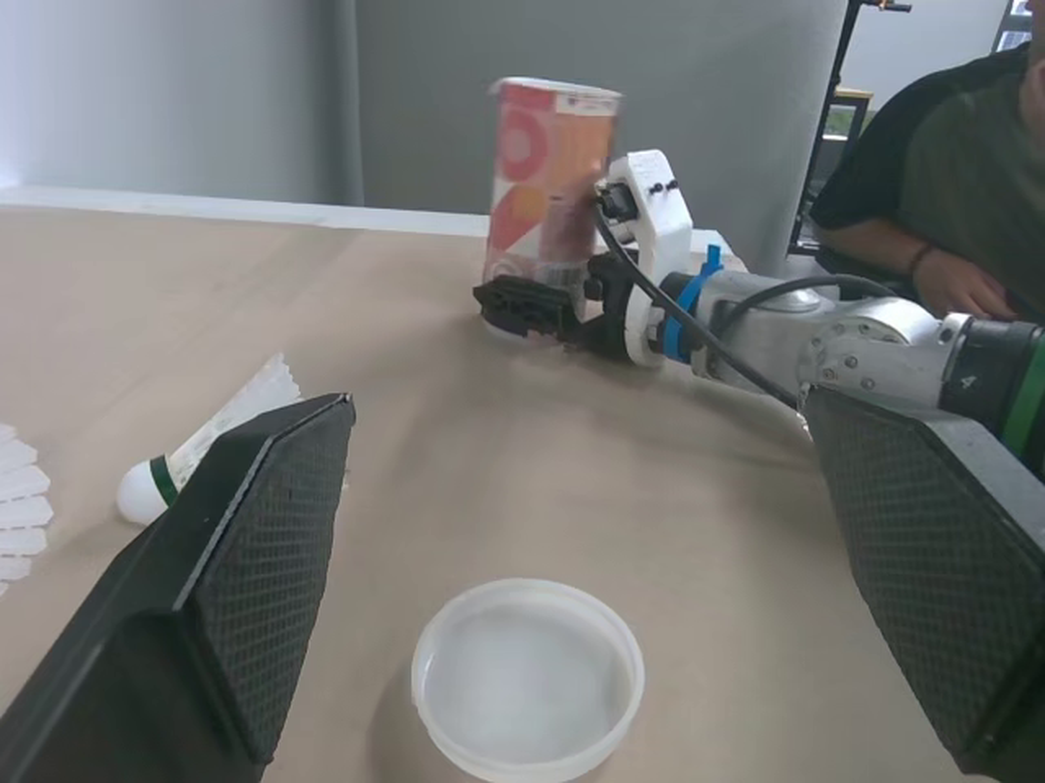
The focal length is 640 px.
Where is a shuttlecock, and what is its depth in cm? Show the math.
Location: (154, 482)
Edges: (121, 512), (289, 373)
Size in the image = sqrt((289 - 121)^2 + (512 - 373)^2) = 218 px
Actual size: about 8.2 cm
Depth = focal length * actual size / size in the image = 640 * 8.2 / 218 = 24.1 cm
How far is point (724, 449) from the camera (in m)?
0.331
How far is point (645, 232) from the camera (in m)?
0.356
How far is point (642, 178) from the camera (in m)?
0.359
